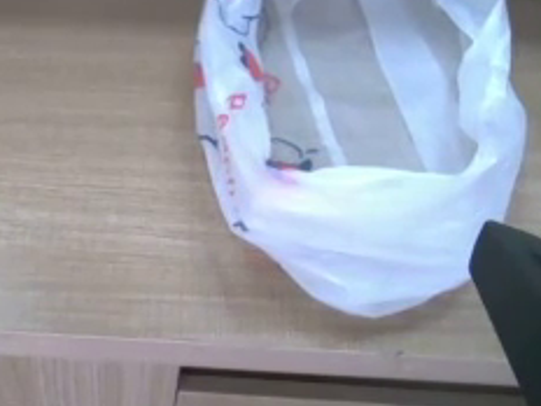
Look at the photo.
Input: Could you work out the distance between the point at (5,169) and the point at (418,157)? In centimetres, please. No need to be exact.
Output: Around 27 cm.
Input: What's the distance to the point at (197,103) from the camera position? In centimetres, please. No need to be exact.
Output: Looks like 52 cm.
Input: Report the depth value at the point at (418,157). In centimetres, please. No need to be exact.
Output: 55 cm or so.
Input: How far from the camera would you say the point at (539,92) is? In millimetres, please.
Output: 614 mm or so.
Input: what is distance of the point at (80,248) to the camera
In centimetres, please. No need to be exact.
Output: 45 cm.
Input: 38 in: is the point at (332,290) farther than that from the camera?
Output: no
